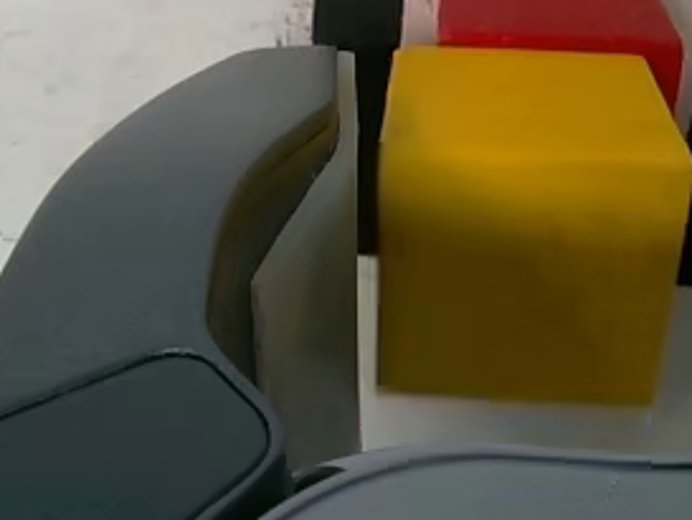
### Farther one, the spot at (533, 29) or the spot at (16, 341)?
The spot at (533, 29)

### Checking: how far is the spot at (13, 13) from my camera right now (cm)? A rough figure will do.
20 cm

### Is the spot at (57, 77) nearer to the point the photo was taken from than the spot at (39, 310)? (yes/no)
No

